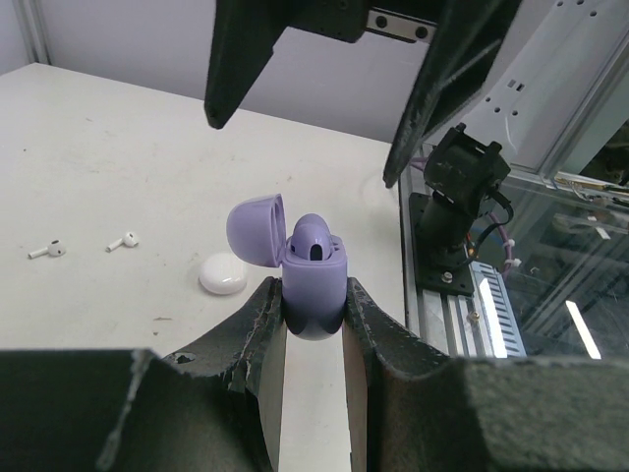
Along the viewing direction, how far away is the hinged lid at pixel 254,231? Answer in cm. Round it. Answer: About 12 cm
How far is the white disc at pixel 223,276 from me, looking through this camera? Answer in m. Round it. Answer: About 0.38 m
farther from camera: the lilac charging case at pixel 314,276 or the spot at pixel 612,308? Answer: The spot at pixel 612,308
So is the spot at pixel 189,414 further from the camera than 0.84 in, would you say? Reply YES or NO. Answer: YES
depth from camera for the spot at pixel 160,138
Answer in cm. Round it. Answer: About 59 cm
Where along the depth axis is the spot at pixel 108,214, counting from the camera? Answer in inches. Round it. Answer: About 18 in
